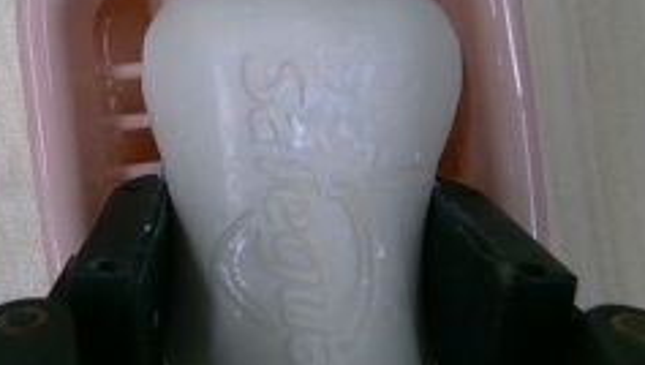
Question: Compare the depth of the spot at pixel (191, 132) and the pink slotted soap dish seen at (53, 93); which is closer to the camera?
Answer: the spot at pixel (191, 132)

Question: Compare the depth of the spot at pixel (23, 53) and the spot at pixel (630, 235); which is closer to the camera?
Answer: the spot at pixel (23, 53)

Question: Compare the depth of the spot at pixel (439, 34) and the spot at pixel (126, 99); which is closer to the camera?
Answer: the spot at pixel (439, 34)

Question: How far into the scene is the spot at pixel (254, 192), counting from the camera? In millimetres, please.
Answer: 69 mm

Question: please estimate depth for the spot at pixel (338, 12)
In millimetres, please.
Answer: 72 mm

